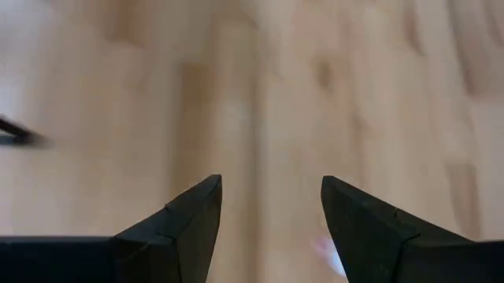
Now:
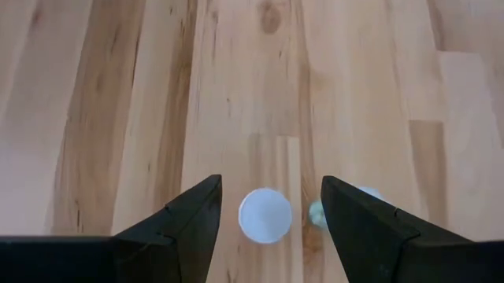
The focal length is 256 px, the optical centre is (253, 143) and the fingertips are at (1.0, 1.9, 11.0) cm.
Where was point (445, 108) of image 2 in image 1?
[477, 152]
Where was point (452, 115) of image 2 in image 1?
[483, 160]
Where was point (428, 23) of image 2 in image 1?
[459, 74]
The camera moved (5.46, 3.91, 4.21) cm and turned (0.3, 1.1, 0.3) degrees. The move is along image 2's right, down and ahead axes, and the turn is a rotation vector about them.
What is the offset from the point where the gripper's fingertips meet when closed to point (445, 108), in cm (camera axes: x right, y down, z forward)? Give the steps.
Match in image 1: (477, 152)
Lens distortion: small
With the camera's turn undone = (477, 152) rotated by (-0.3, -1.1, -0.3) degrees = (469, 152)
Shift in y = 152 - 108 = 44 px
Pixels from centre = 152 - 143 = 9 px
Depth = (focal length * move down - pixels from centre * move ahead) / shift = (256 * 3.91 - 9 * 4.21) / 44 = (1000.96 - 37.89) / 44 = 963.07 / 44 = 21.9 cm
Right of the camera: about 16.6 cm
Down from the camera: about -3.0 cm
From the fingertips = (right, down, depth) - fingertips = (16.6, -3.0, 21.9) - (1.0, 1.9, 11.0) = (15.6, -4.9, 10.9) cm
Is that point where the fingertips would close? no
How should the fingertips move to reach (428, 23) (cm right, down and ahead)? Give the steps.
Match in image 1: (459, 74)
Lens distortion: small
With the camera's turn undone = (459, 74) rotated by (-0.3, -1.1, -0.3) degrees = (450, 75)
Shift in y = 75 - 23 = 52 px
Pixels from centre = 75 - 143 = -68 px
Depth = (focal length * move down - pixels from centre * move ahead) / shift = (256 * 3.91 - (-68) * 4.21) / 52 = (1000.96 - (-286.28)) / 52 = 1287.24 / 52 = 24.8 cm
Right of the camera: about 17.2 cm
Down from the camera: about -11.9 cm
From the fingertips = (right, down, depth) - fingertips = (17.2, -11.9, 24.8) - (1.0, 1.9, 11.0) = (16.2, -13.8, 13.8) cm
Is that point where the fingertips would close? no
